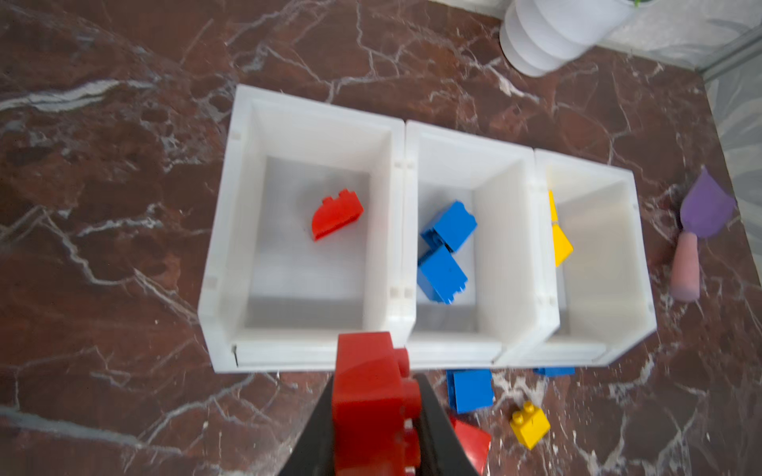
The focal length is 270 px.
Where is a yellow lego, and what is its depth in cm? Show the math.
Position in the image: (530, 425)
Edges: (516, 436), (542, 411)
Apparent size = √((542 - 516)² + (436 - 411)²) = 36 px
True size ≈ 3.4 cm
Distance = focal length × true size / apparent size = 270 × 3.4 / 36 = 25.5 cm
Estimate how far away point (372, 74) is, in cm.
30.3
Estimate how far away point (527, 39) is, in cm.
32.2
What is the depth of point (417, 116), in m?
0.31
